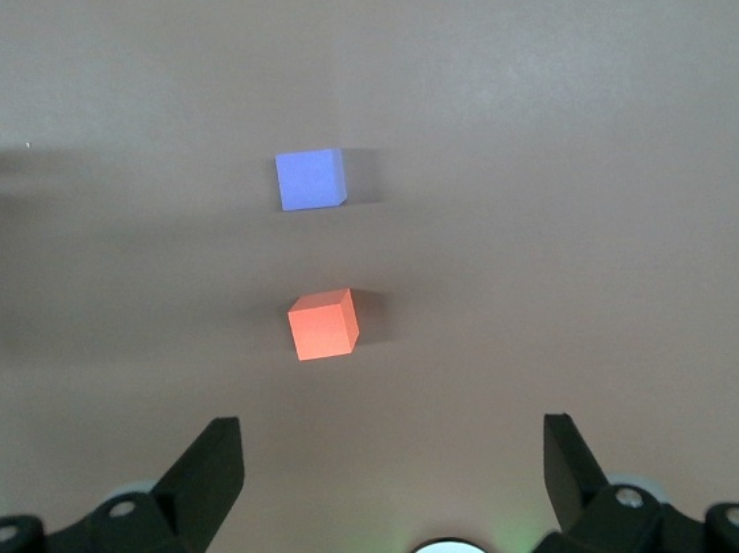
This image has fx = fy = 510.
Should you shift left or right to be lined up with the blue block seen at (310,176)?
left

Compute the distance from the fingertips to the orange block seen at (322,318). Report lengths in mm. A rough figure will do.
about 424 mm

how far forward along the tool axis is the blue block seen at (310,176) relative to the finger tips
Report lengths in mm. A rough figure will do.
about 383 mm

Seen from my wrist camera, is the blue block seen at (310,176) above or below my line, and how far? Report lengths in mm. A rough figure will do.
80 mm up

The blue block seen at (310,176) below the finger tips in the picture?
no

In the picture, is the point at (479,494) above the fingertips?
no

